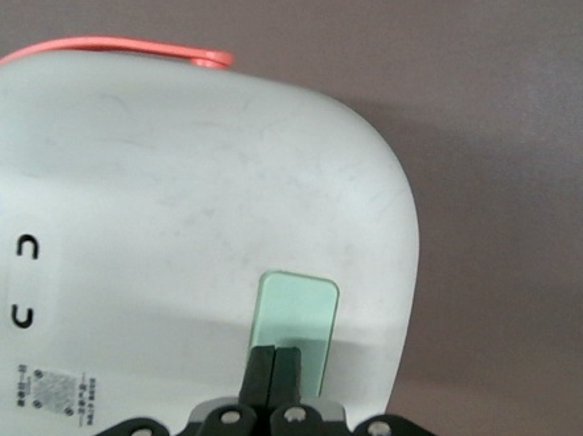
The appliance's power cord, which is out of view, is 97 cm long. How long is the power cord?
97 cm

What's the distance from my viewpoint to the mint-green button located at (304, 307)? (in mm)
166mm

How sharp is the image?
Slightly soft and grainy

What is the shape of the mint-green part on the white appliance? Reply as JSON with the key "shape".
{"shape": "rounded rectangle"}

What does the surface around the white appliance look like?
Plain brownish-grey surface

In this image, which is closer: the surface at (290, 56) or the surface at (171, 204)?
The surface at (171, 204)

